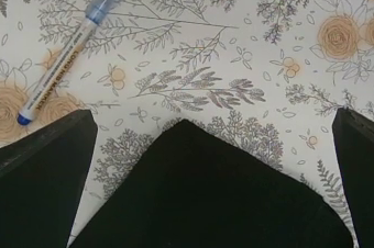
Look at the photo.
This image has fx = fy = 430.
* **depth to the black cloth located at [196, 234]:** 34.1 centimeters.
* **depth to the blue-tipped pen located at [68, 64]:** 32.3 centimeters.
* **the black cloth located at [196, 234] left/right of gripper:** Left.
